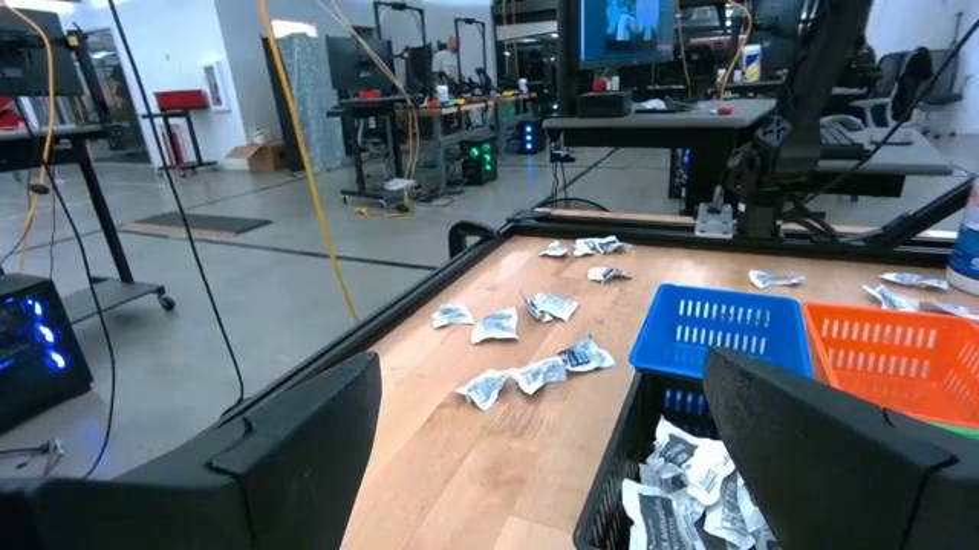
Your fingertips get to the black bin at [689, 474] if you move the hand ten centimetres to the right, fourteen centimetres down and twelve centimetres forward.
